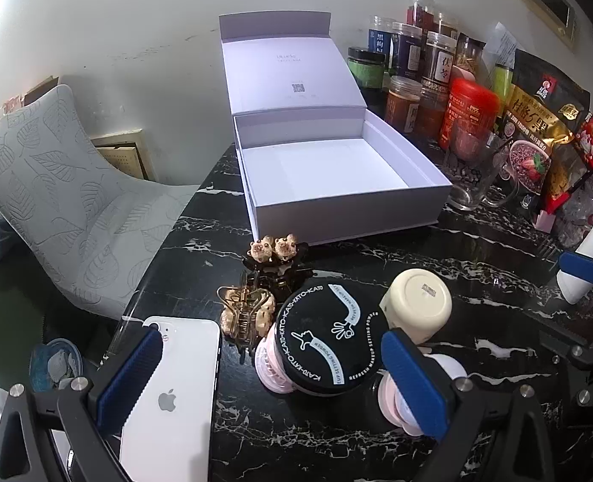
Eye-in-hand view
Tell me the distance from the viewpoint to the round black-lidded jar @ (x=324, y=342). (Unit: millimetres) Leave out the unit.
134
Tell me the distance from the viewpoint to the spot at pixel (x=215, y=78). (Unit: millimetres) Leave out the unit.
569
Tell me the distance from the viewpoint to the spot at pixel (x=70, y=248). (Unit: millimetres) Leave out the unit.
497
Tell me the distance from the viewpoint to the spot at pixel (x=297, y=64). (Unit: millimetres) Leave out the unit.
391
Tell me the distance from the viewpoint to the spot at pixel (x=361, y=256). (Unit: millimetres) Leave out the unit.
259
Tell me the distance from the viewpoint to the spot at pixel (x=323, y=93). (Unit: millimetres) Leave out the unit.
384
